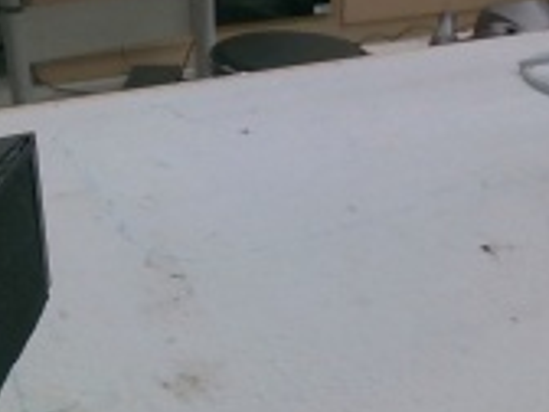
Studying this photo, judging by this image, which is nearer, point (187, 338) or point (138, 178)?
point (187, 338)

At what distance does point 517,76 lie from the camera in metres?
0.499

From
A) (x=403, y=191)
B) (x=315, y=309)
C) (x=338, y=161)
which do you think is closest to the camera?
(x=315, y=309)

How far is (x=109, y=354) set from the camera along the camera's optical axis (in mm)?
220

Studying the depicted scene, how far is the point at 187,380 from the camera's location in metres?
0.209

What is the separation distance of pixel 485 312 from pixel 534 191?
10.6cm

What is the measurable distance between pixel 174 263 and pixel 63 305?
0.045m

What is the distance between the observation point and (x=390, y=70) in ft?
1.696

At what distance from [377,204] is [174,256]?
0.312 feet

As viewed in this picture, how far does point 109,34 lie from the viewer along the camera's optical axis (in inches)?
77.04

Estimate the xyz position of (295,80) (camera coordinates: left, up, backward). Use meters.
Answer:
(-0.015, 0.088, -0.491)

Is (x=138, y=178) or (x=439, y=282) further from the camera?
(x=138, y=178)

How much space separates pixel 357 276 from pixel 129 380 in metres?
0.092

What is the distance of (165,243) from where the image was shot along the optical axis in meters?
0.279

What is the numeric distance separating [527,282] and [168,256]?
13.1 centimetres

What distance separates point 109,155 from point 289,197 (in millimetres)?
103

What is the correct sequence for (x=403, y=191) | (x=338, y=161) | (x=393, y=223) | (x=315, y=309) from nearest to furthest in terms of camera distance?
(x=315, y=309) < (x=393, y=223) < (x=403, y=191) < (x=338, y=161)

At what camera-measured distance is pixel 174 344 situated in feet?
0.736

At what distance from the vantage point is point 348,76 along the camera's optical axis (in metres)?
0.499

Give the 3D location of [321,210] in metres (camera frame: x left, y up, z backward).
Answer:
(-0.020, -0.002, -0.308)

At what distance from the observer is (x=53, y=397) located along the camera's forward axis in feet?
0.663

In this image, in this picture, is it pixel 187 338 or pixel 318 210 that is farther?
pixel 318 210

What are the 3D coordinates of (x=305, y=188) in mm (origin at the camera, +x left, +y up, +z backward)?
(-14, 9, -328)
